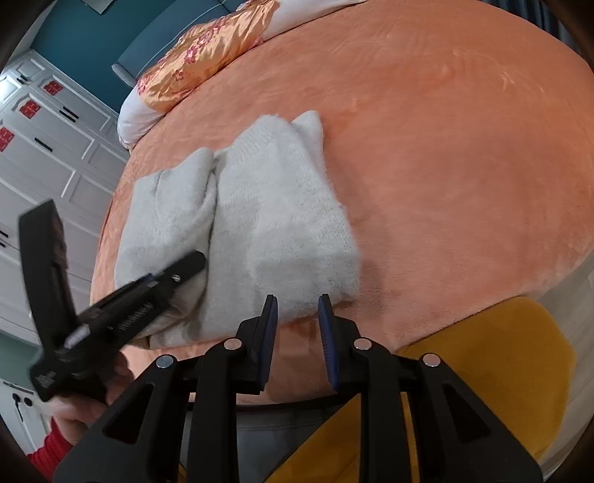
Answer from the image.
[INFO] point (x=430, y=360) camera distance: 2.5 in
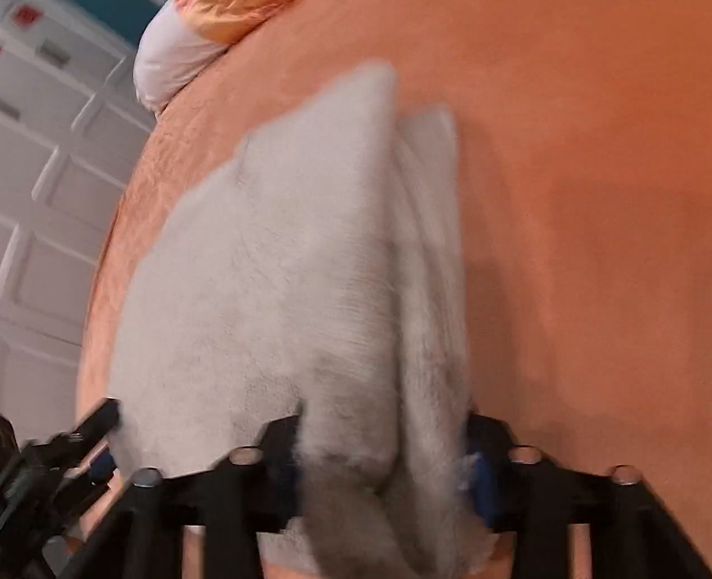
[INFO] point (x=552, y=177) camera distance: 5.8 in
